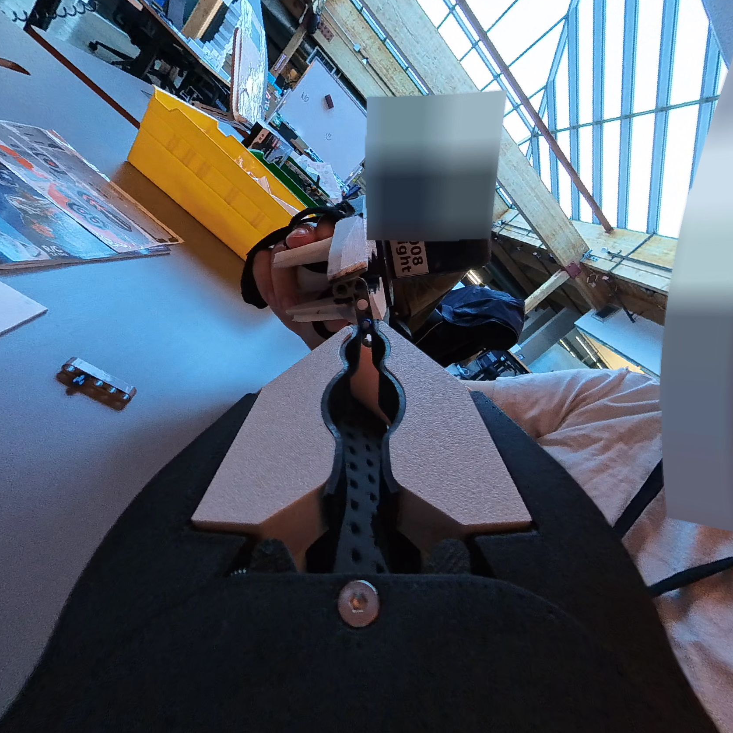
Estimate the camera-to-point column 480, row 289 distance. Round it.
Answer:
1.55 m
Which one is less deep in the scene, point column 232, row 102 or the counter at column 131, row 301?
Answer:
The counter at column 131, row 301
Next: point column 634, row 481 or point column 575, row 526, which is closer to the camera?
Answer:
Point column 575, row 526
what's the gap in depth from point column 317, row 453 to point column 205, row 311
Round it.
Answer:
0.29 m
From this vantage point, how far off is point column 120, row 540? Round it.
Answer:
0.06 m
